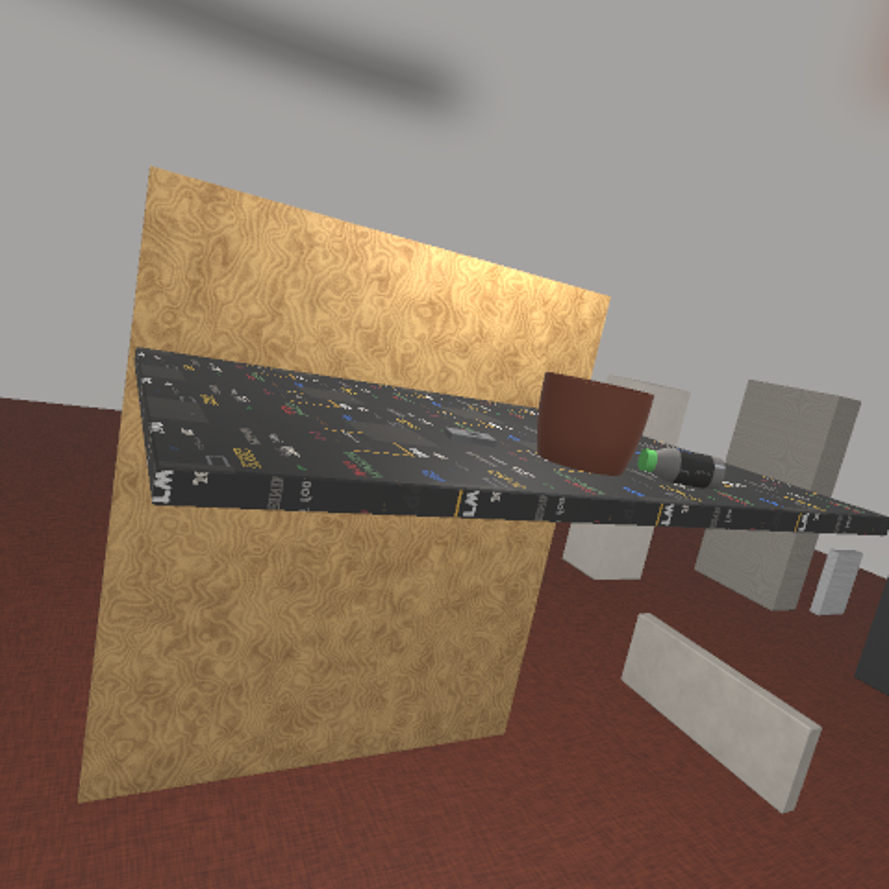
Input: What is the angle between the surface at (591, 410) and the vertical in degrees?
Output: 3
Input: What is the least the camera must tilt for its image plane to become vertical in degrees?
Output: 10
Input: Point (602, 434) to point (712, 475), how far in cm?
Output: 18
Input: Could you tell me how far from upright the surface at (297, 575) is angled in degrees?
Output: 0
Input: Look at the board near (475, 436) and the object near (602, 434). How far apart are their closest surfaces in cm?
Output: 6
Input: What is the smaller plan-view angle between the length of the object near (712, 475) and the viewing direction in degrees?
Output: 85
